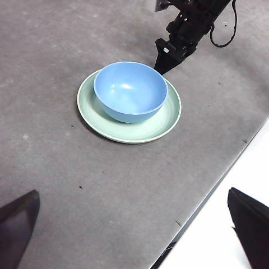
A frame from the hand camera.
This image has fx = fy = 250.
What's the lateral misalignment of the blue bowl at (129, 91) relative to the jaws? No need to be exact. Roughly 12 millimeters left.
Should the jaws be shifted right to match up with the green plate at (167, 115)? yes
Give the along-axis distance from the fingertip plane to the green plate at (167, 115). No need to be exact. Estimated 377 millimeters.
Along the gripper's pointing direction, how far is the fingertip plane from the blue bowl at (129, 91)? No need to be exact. Approx. 415 millimeters.
